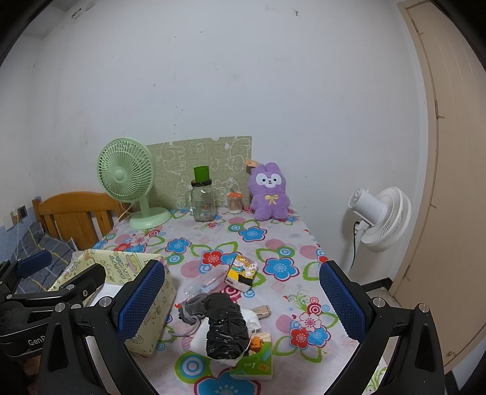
(1) Held up as a printed transparency and seen from its reverse side, which side of the black plastic bag roll would the white floor fan be on, left or right?
Solution: left
(2) After spinning the image a half circle, would the white floor fan lie left or right of centre?
Solution: left
(3) After rotating the picture a whole turn, is the purple plush rabbit on the right or left of the grey drawstring pouch?
Solution: right
(4) Would an on-camera flash light the grey drawstring pouch less strongly than the white floor fan?
Solution: no
(5) If the rule is 'grab the purple plush rabbit unless it is farther from the camera than the green tissue pack at <257, 355>', should the purple plush rabbit be grabbed?
Solution: no
(6) Suppose a radar at the camera lens pinged once. Would the echo off the purple plush rabbit arrive before the echo off the green tissue pack at <257, 355>?
Solution: no
